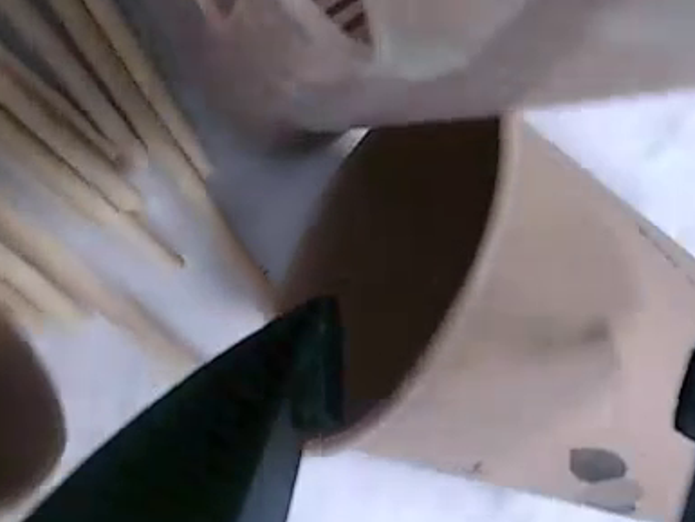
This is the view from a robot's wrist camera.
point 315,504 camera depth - 190 millimetres
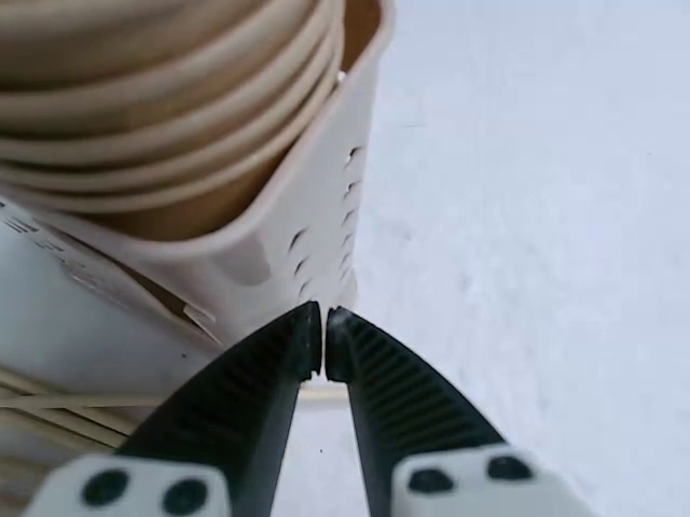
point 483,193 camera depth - 265 millimetres
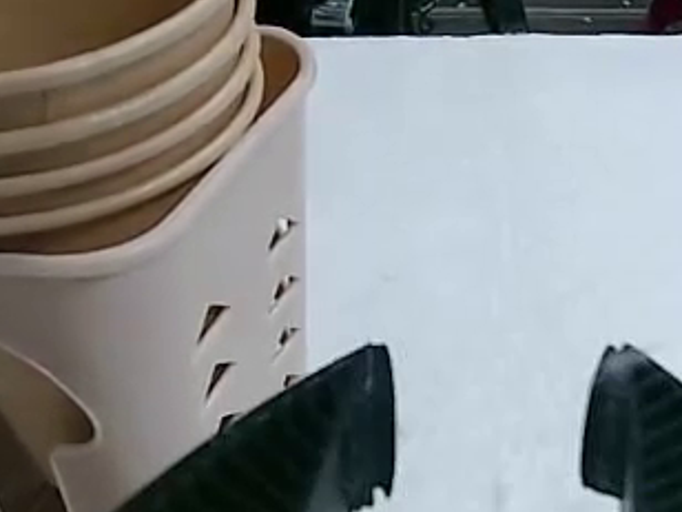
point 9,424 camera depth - 204 millimetres
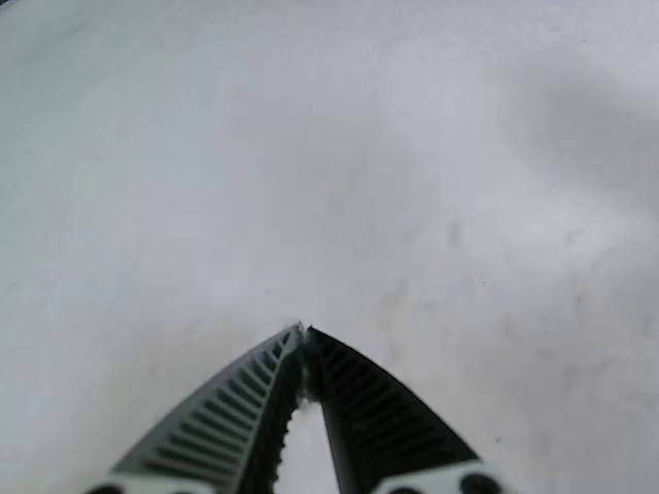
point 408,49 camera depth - 331 millimetres
